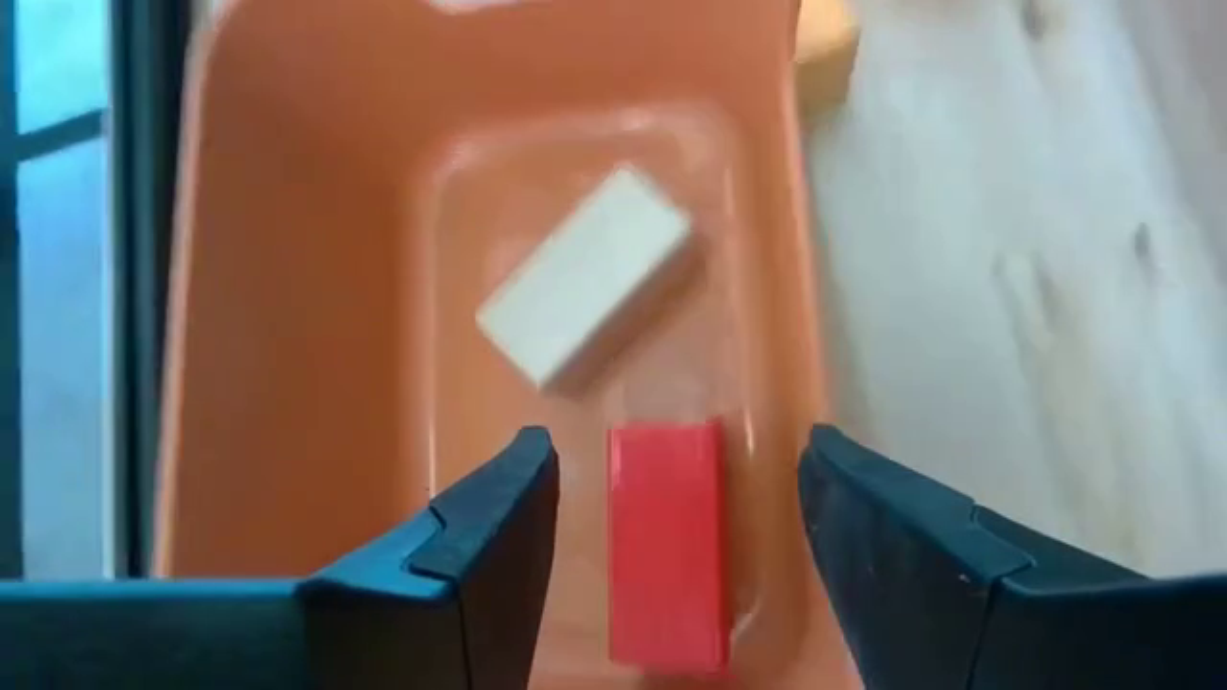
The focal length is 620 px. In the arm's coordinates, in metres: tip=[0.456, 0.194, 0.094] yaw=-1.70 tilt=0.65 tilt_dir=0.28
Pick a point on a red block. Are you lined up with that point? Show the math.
Red block: at (666, 472)
Going straight down, the gripper lands at: (721, 472)
Offset right in the image ≈ -0.014 m
Offset up in the image ≈ 0.000 m
Image right, in the arm's axes = (cos(yaw), sin(yaw)) = (cos(-1.70), sin(-1.70)) = (-0.129, -0.992)
Image up, in the arm's axes = (-sin(yaw), cos(yaw)) = (0.992, -0.129)
Move = offset right × image right + offset up × image up = -0.014 × (-0.129, -0.992) + 0.000 × (0.992, -0.129) = (0.002, 0.014) m
Goal = tip + move = (0.456, 0.194) + (0.002, 0.014) = (0.458, 0.208) m
Length of the move = √(0.002² + 0.014²) = 0.014 m
Lined up (within 0.02 m)? 0.014 < 0.02, so yes
